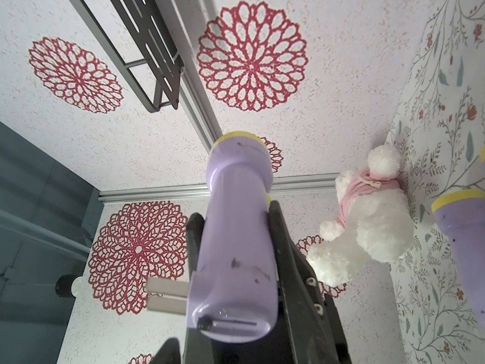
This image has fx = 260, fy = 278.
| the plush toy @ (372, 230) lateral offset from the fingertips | Right: 18 centimetres |
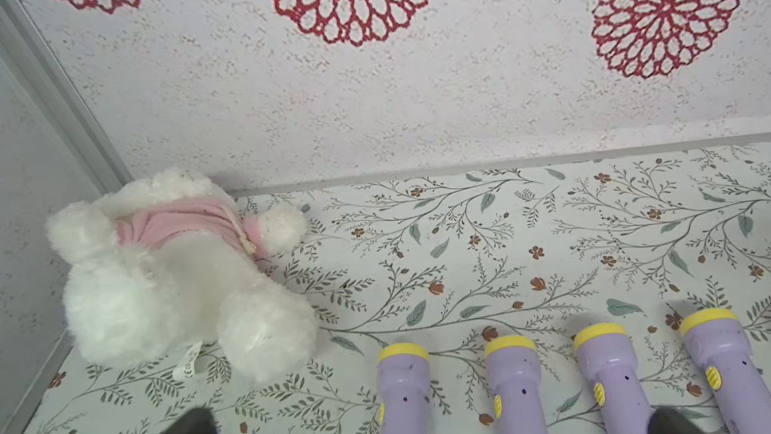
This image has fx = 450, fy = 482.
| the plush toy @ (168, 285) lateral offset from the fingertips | Left: 19 centimetres |
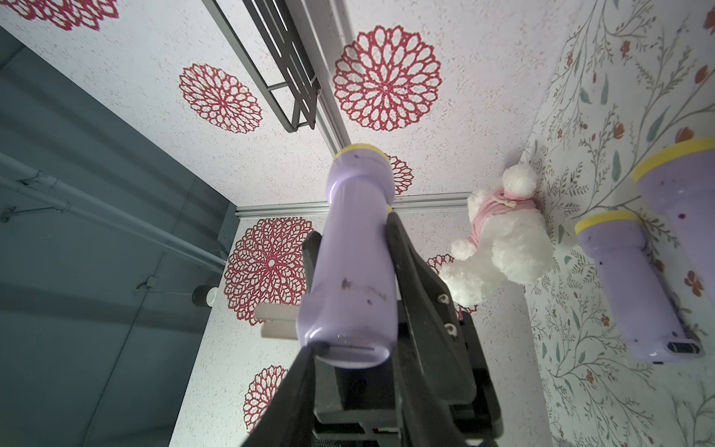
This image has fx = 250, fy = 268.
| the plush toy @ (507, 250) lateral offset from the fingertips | Right: 21 centimetres |
